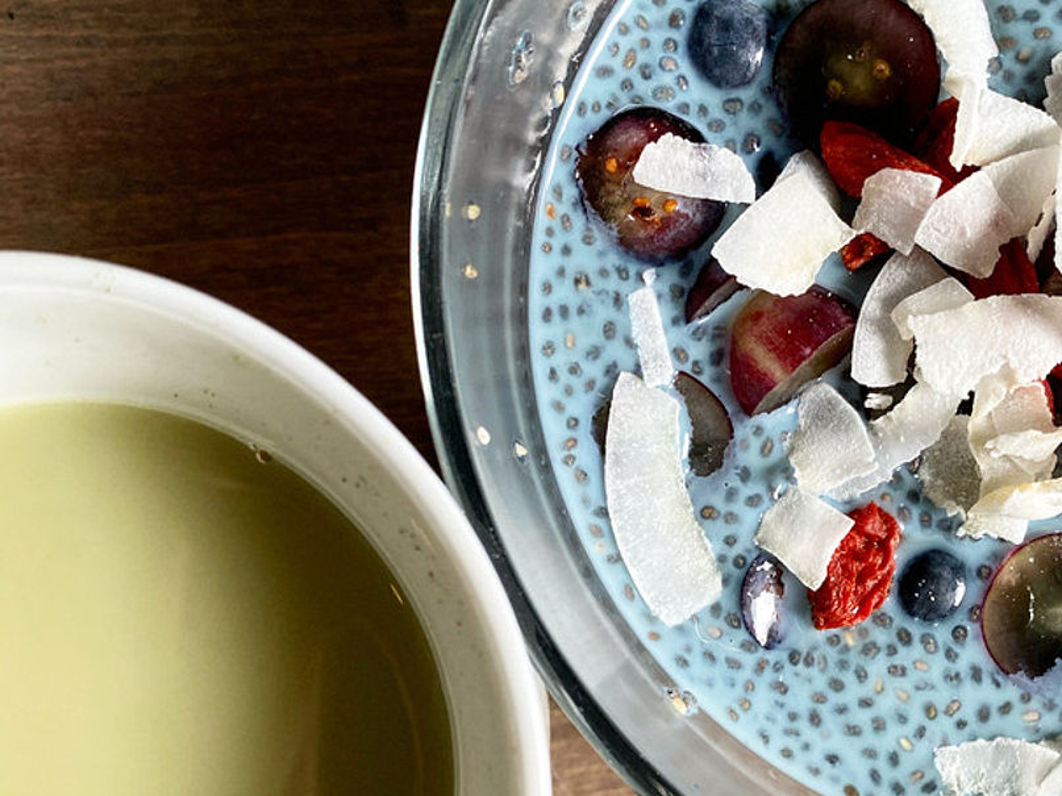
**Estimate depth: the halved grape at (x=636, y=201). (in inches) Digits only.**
11

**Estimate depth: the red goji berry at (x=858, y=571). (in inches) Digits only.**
12

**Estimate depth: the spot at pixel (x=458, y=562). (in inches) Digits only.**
9

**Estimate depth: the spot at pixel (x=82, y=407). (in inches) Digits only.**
10

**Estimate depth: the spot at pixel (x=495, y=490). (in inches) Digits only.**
11

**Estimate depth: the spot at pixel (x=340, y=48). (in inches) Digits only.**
11

